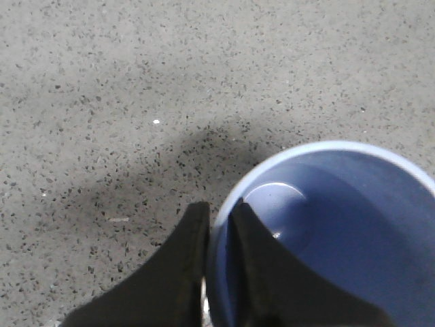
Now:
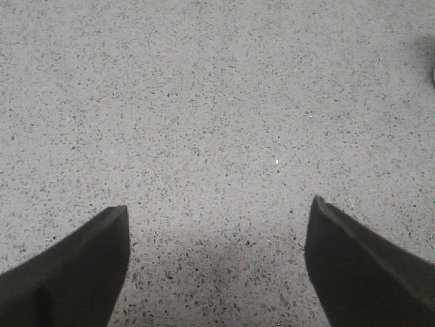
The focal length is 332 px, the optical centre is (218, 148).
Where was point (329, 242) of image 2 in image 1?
on the gripper
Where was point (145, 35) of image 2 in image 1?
out of view
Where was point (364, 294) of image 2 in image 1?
on the gripper
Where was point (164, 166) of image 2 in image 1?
out of view
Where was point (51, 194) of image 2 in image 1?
out of view
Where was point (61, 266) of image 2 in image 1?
on the gripper
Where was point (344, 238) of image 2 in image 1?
on the gripper
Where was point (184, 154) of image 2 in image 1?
out of view
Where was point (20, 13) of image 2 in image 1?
out of view
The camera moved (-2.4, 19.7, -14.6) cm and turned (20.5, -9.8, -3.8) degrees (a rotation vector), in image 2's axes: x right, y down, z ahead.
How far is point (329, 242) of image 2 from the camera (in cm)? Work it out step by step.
Same point in image 1: it moves with the camera, so can't triangulate
Estimated depth ~ 10.0 cm
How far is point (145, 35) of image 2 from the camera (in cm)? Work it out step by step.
Same point in image 1: out of view, so can't triangulate
Estimated depth ~ 32.8 cm
